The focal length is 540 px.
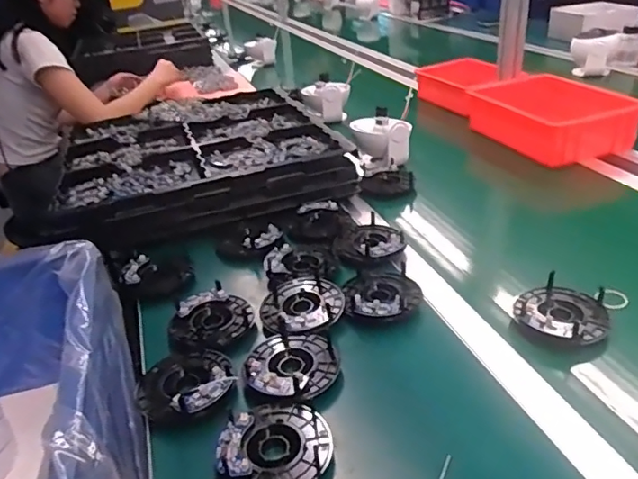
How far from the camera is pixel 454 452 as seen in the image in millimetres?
479

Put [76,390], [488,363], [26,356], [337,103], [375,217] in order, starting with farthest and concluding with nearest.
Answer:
[337,103], [375,217], [26,356], [488,363], [76,390]

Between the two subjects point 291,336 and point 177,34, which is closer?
point 291,336

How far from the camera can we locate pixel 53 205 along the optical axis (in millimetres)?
801

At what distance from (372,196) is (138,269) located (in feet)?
1.372

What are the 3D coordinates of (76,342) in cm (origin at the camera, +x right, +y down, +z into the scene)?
(-21.1, 9.0, 46.8)

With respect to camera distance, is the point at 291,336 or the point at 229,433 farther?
the point at 291,336

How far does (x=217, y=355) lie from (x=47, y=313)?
21.1 centimetres

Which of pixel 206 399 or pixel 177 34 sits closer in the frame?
pixel 206 399

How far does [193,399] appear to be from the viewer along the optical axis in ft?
1.737

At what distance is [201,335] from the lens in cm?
62.9

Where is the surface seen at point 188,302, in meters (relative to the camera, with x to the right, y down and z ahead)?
(-0.163, 0.078, 0.675)

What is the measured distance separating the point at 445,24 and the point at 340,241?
6.677 ft

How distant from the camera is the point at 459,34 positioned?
238.0 centimetres

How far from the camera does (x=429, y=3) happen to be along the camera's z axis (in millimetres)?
2390

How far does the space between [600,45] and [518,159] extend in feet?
1.953

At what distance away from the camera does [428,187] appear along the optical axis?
1270 mm

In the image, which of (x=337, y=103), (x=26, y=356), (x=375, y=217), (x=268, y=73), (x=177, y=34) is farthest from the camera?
(x=177, y=34)

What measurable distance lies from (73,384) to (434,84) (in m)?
1.133

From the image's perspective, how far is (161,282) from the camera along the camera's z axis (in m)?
0.748

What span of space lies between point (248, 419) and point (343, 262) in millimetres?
295

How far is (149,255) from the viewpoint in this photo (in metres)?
0.796

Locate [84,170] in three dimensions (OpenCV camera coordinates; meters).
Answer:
(-0.418, -0.122, 0.967)
